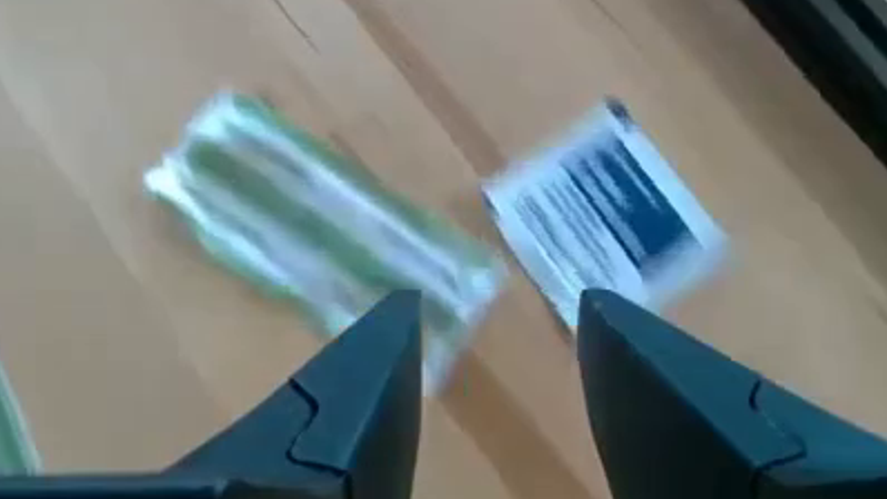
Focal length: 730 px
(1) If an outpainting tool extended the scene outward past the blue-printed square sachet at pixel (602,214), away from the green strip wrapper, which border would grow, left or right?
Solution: right
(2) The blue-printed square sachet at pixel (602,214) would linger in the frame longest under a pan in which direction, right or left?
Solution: right
